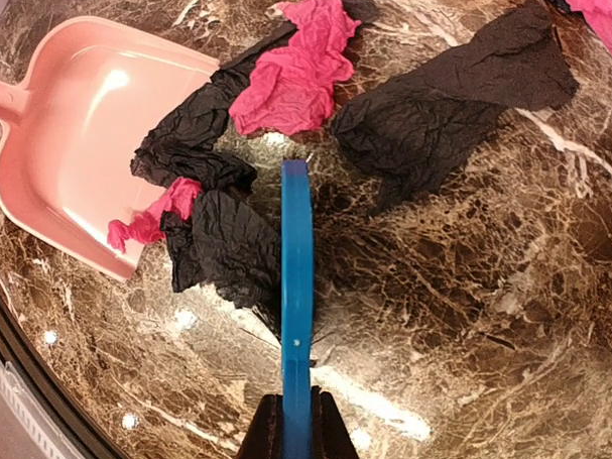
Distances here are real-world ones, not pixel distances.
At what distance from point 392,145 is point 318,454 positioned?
134mm

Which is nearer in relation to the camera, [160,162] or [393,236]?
[393,236]

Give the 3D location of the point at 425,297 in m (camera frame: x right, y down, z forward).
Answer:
(0.057, 0.032, 0.154)

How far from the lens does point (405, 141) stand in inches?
6.10

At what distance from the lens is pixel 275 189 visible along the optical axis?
0.574ft

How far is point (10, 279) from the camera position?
249 mm

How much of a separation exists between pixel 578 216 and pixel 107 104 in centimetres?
28.2

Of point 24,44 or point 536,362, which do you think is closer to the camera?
point 536,362

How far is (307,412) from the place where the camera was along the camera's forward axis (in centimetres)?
7.9

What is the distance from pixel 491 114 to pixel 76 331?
307mm

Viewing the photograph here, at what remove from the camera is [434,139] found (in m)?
0.151

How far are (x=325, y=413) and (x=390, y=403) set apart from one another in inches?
3.79

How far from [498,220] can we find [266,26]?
16.4cm

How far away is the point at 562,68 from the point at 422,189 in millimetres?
105

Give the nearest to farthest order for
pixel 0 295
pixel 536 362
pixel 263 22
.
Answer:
1. pixel 536 362
2. pixel 263 22
3. pixel 0 295

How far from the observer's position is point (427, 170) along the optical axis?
0.153 meters

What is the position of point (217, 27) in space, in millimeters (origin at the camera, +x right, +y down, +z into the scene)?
(-55, -127, 188)

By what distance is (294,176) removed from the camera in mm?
106

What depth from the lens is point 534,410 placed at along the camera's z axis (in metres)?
0.136

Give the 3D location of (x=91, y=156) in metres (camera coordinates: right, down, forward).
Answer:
(-0.143, -0.049, 0.197)

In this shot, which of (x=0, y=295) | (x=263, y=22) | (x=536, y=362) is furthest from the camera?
(x=0, y=295)

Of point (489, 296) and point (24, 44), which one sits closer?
point (489, 296)

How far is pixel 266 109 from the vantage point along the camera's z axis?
0.530 ft
